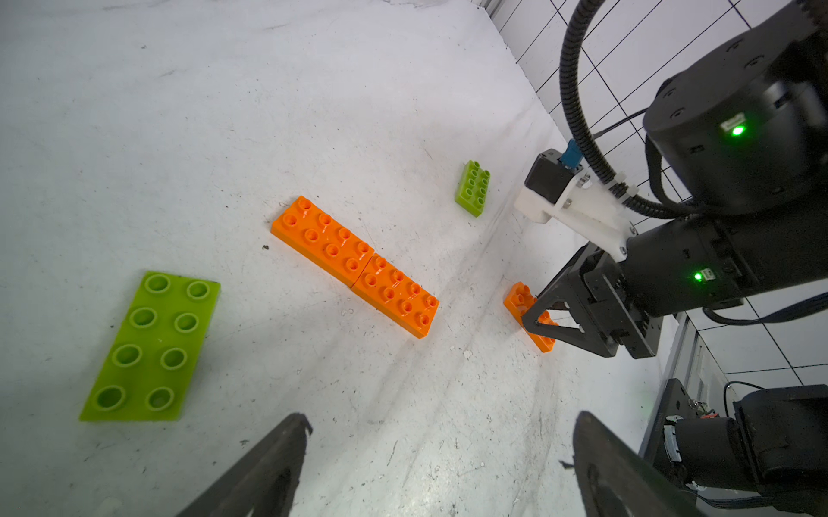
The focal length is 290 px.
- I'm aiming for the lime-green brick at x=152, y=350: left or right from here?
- Left
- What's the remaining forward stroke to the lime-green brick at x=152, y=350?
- 39 millimetres
